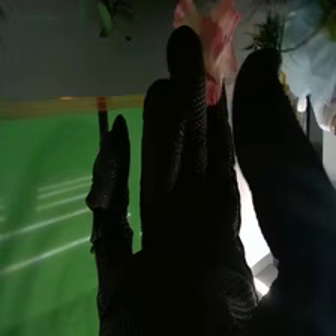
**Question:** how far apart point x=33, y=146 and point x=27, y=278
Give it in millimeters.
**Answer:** 470 mm

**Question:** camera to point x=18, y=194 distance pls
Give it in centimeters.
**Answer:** 101.7 cm

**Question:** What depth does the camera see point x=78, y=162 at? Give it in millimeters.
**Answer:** 1167 mm

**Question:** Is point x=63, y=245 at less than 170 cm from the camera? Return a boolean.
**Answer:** True

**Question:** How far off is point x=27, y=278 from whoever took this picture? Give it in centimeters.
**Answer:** 105.7 cm

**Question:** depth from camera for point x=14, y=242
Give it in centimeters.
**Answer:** 101.6 cm

